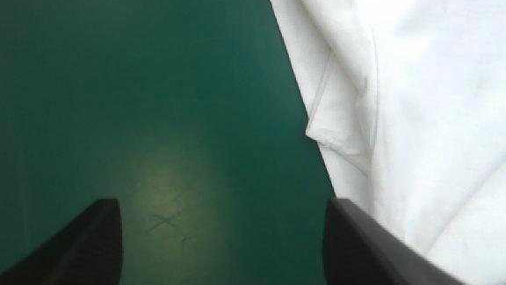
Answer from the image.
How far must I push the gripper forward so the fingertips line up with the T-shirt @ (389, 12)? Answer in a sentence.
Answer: I'd say 15.7 cm.
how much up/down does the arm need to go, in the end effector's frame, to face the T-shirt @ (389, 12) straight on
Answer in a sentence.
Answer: Moving 3.7 cm up aligns it.
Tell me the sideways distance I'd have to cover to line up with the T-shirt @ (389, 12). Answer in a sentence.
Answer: My estimate is 9.8 cm right.
